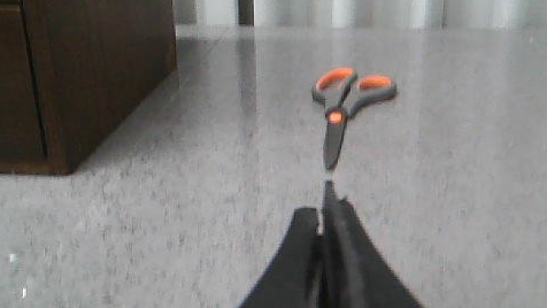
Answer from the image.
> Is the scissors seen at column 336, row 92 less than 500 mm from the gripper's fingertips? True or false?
true
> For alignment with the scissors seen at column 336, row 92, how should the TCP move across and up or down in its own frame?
right: 12 mm and down: 109 mm
